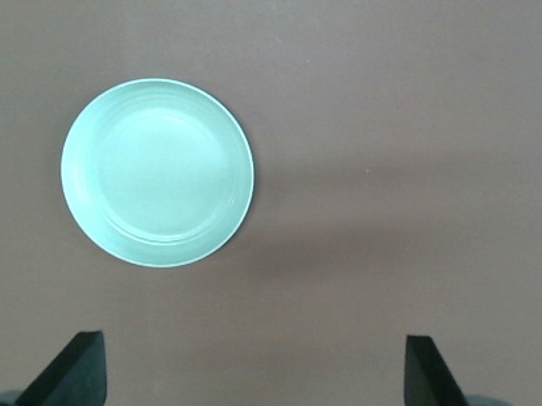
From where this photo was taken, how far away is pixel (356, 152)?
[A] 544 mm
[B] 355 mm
A

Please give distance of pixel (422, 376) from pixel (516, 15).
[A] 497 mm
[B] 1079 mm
A

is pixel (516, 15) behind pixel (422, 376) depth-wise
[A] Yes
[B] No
A

